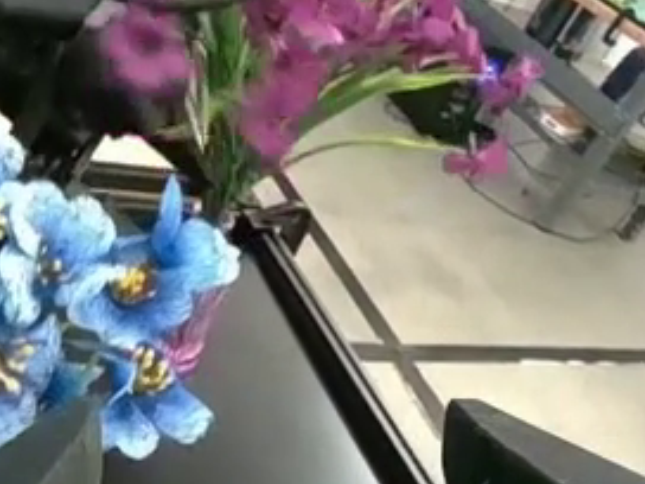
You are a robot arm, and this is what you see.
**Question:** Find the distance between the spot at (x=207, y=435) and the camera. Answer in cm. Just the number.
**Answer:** 52.5

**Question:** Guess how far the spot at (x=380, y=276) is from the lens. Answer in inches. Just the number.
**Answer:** 99.3

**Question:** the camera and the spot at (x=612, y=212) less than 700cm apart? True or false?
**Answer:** true

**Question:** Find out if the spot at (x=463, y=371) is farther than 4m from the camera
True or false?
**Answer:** false

